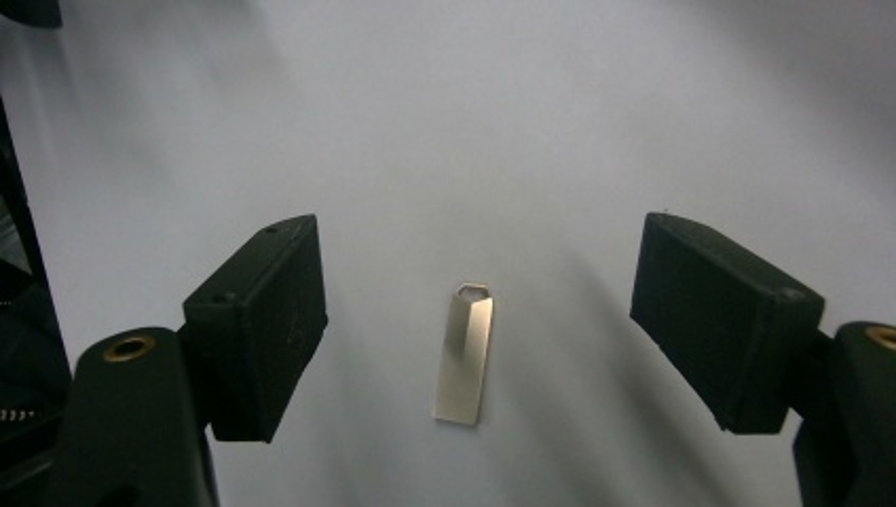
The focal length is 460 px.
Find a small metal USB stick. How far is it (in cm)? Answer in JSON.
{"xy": [465, 353], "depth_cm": 12.8}
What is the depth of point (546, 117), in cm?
15.1
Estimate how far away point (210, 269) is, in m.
0.159
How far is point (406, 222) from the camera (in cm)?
14.8
